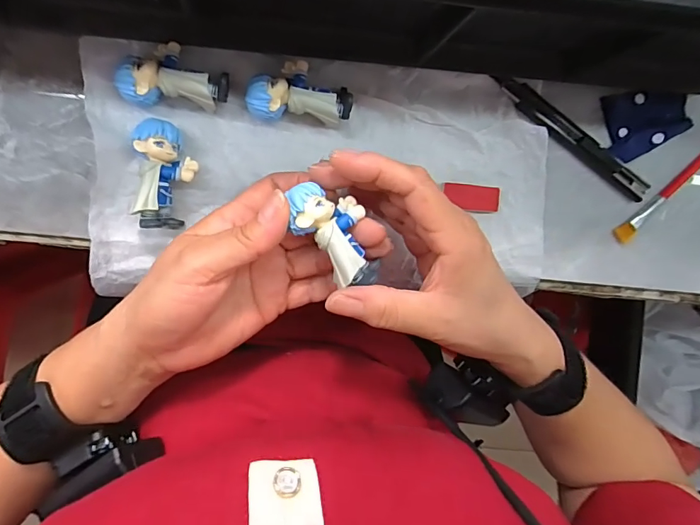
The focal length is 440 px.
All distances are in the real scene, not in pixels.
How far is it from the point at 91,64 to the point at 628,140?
0.351m

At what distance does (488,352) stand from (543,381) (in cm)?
5.0

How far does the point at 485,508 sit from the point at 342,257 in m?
0.131

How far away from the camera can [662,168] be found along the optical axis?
1.080 feet

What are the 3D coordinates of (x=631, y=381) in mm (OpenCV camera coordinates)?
(312, 131, 513)

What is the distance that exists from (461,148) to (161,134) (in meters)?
0.189

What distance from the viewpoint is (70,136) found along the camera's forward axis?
0.244m

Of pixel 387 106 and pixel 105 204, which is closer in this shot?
pixel 105 204

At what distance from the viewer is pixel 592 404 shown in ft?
0.948

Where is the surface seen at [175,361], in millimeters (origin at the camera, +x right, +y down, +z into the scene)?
(-91, 51, 225)

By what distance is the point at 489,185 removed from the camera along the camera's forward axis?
0.304 meters

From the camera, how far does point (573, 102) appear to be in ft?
1.030

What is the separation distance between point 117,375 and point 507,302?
208mm

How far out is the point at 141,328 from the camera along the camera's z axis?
20.4 cm

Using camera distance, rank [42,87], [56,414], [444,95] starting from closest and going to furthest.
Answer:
1. [56,414]
2. [42,87]
3. [444,95]

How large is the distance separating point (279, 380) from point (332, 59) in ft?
0.667

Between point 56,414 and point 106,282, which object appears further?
point 106,282

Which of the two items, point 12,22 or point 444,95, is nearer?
point 12,22

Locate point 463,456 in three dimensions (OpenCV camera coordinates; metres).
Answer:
(0.056, 0.097, 0.229)

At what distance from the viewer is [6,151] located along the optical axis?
0.237 m

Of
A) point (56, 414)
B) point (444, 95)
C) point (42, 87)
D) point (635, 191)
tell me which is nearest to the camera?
point (56, 414)

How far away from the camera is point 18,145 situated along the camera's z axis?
0.239 metres

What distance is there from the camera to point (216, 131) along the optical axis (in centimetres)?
25.9
